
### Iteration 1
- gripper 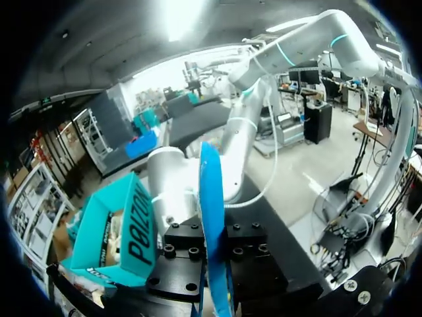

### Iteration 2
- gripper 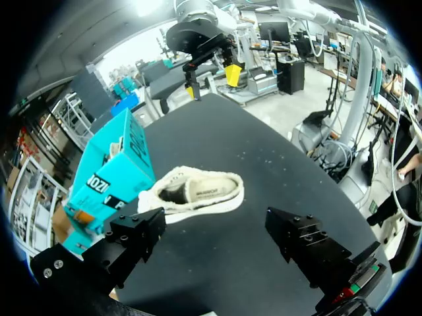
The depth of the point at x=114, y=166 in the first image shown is four feet.
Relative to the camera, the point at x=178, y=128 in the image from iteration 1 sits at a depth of four feet.
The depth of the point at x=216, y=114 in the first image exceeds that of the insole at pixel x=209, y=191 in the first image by four feet.
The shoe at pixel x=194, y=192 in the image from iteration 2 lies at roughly one foot from the camera.
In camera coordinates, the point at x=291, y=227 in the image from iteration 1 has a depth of three feet.
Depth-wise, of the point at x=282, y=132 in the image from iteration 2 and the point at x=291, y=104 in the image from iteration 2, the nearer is the point at x=282, y=132 in the image from iteration 2.
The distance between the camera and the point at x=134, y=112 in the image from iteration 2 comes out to four feet.
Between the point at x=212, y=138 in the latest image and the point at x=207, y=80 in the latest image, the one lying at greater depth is the point at x=207, y=80 in the latest image.
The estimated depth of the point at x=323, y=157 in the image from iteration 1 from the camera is five feet.
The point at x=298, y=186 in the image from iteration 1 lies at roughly four feet from the camera.
